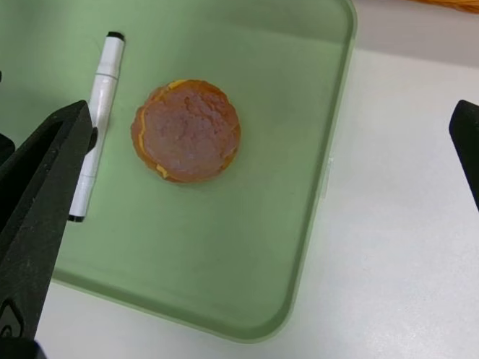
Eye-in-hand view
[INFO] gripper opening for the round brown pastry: 2.9 inches
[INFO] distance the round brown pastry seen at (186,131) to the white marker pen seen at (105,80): 4.1 inches
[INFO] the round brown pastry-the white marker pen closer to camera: The round brown pastry
